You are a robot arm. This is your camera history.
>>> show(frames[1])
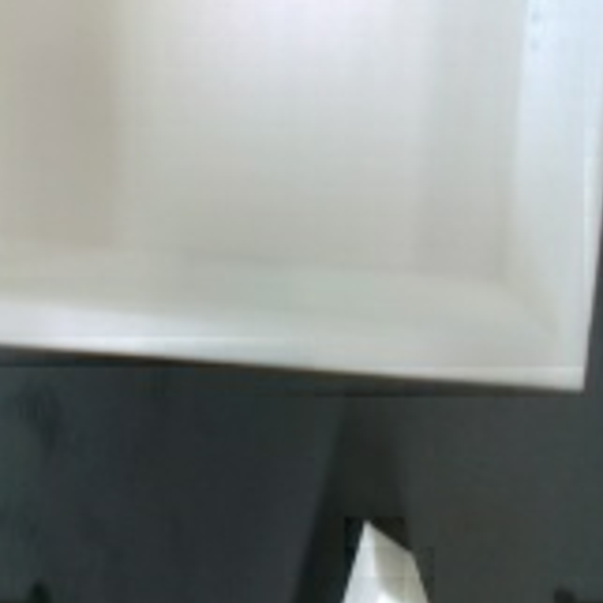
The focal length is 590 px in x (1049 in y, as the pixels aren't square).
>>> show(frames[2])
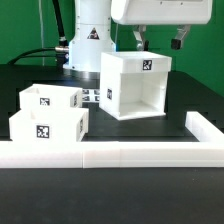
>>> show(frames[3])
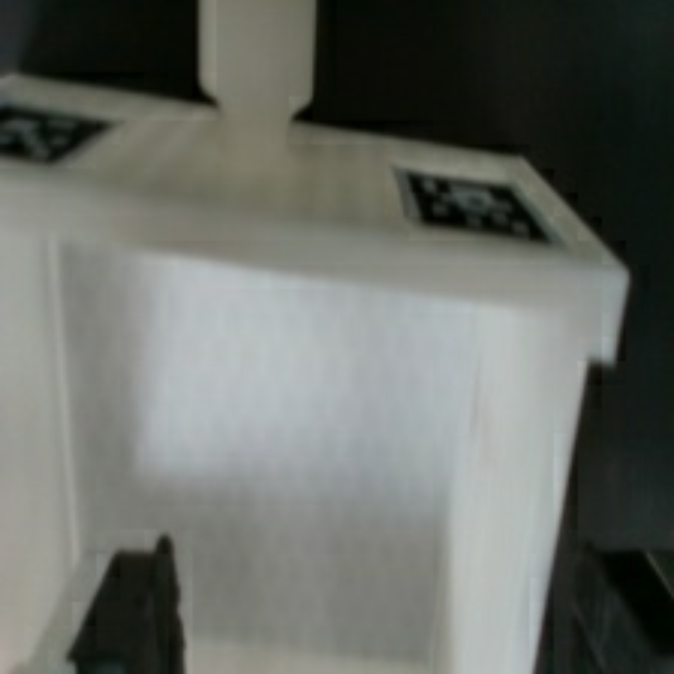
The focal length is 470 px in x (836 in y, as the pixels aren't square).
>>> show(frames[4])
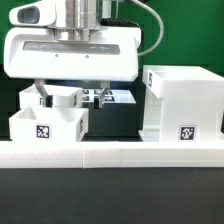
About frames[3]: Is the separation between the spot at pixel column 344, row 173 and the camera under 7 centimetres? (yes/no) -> No
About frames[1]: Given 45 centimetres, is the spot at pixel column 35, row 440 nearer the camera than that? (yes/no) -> Yes
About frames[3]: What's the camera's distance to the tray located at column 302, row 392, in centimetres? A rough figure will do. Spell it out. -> Twelve centimetres
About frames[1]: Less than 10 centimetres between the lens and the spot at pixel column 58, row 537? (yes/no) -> No
